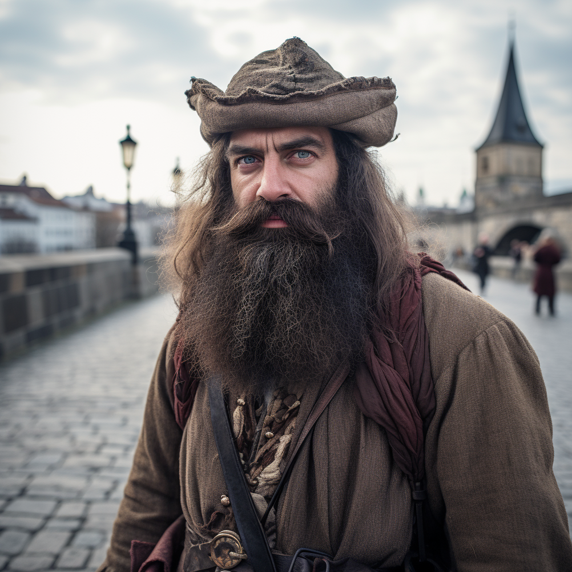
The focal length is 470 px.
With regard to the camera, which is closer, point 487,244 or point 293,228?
point 293,228

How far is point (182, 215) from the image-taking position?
6.90ft

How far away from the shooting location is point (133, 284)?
42.6 feet

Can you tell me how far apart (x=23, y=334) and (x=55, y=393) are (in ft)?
7.13

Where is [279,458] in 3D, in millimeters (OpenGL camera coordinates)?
(-19, -493, -1355)

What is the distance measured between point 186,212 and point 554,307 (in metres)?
10.6

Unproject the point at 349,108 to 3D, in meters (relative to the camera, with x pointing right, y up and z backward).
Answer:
(0.20, 0.56, -1.51)

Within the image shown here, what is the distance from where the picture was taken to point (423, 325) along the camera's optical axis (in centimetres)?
134

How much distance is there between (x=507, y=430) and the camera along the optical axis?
44.9 inches

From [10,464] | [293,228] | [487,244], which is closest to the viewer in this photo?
[293,228]

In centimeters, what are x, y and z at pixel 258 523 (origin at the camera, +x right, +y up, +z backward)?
(-8, -66, -131)

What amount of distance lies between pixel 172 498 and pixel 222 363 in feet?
1.81

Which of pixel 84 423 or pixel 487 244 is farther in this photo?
pixel 487 244

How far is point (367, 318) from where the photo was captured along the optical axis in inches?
58.4

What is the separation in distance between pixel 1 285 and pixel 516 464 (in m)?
6.27

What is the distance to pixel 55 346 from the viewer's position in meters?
6.96

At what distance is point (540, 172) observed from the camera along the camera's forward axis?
223ft

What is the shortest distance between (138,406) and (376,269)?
12.2 ft

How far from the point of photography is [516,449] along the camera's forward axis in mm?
1120

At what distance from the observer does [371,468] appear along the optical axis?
1.26 m

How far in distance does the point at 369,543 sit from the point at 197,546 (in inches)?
20.4

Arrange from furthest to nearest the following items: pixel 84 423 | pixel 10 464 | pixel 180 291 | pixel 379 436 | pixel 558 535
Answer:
pixel 84 423, pixel 10 464, pixel 180 291, pixel 379 436, pixel 558 535

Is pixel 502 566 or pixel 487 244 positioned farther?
pixel 487 244
